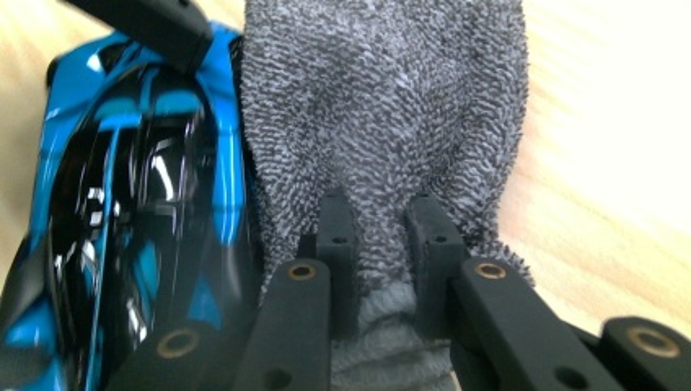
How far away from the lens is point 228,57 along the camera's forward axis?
0.118 meters

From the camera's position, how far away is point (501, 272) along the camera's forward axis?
65 millimetres

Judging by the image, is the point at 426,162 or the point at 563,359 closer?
the point at 563,359

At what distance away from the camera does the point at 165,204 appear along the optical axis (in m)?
0.092

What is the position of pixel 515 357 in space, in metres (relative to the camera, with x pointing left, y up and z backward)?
(-0.023, -0.022, -0.048)

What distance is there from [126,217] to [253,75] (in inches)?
1.94

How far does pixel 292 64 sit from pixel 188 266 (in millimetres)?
59

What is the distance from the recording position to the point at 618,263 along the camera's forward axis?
114 mm

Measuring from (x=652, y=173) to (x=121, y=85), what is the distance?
186mm

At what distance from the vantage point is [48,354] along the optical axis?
0.278ft

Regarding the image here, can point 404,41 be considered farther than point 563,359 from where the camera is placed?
Yes

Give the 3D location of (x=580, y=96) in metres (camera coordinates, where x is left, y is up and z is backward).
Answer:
(-0.092, 0.038, -0.137)

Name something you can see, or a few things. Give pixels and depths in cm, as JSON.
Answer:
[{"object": "grey knitted cloth", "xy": [383, 98], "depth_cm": 8.6}]

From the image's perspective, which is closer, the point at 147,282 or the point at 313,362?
the point at 313,362

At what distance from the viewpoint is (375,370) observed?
8.3 centimetres

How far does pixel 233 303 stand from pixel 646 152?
149 mm

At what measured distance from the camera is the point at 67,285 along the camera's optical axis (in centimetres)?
8.8

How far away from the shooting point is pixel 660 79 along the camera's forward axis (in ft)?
0.456
